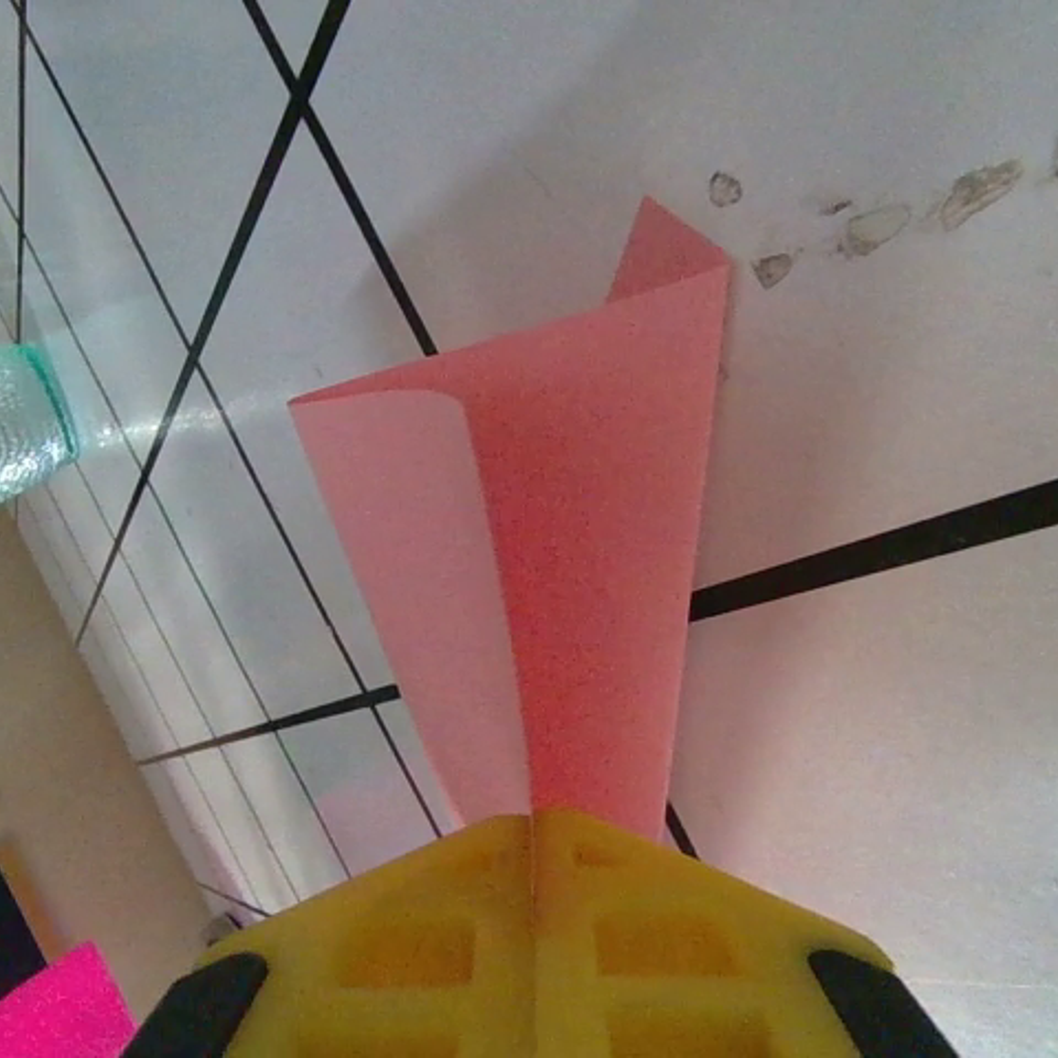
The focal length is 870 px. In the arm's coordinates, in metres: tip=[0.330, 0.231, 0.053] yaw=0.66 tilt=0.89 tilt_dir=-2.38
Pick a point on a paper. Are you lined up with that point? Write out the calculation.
Paper: pixel (508, 479)
Going straight down, the gripper lands at: (761, 695)
Gap right in the picture ≈ -0.030 m
Gap up in the picture ≈ 0.026 m
Picture right, in the arm's axes = (cos(yaw), sin(yaw)) = (cos(0.66), sin(0.66)) = (0.790, 0.613)
Picture up, in the arm's axes = (-sin(yaw), cos(yaw)) = (-0.613, 0.790)
Move = gap right × picture right + gap up × picture up = -0.030 × (0.790, 0.613) + 0.026 × (-0.613, 0.790) = (-0.040, 0.002) m
Goal = tip + move = (0.330, 0.231) + (-0.040, 0.002) = (0.290, 0.233) m
Length of the move = √((-0.040)² + 0.002²) = 0.040 m
Lined up (within 0.02 m)? 0.040 ≥ 0.02, so no
